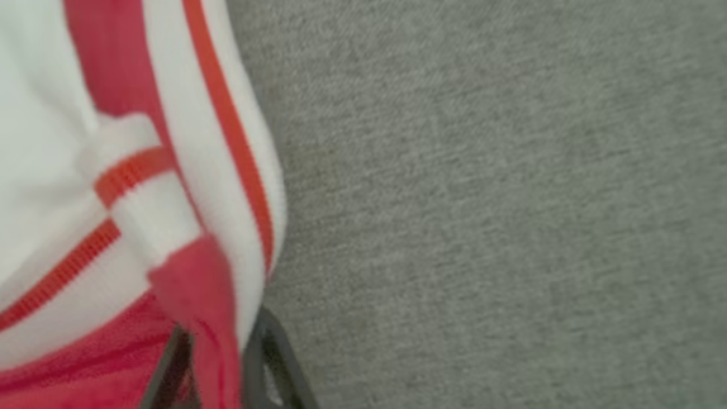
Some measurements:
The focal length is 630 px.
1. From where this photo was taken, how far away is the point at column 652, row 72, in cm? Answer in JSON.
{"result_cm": 13.0}
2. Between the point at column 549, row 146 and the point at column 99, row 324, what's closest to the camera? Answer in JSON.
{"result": "point at column 99, row 324"}
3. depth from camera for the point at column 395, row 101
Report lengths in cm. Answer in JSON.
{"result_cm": 12.8}
